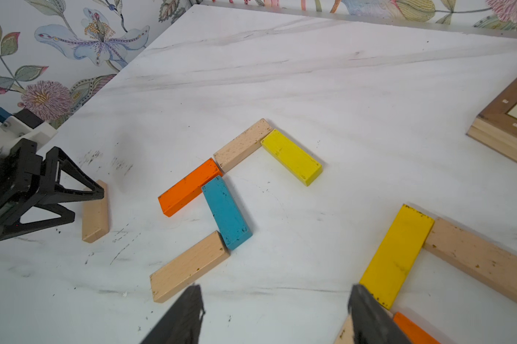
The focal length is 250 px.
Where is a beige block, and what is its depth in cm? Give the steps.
Position in the image: (238, 149)
Endpoints: (218, 164), (269, 125)
Size in pixels = √((269 - 218)² + (164 - 125)²) = 64 px
True size ≈ 8.8 cm
Distance from the camera = focal length · true size / size in pixels = 250 · 8.8 / 64 = 34.4 cm
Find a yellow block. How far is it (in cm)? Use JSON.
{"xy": [385, 275], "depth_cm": 22.2}
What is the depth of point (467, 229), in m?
0.237
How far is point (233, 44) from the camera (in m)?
0.517
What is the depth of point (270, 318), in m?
0.241
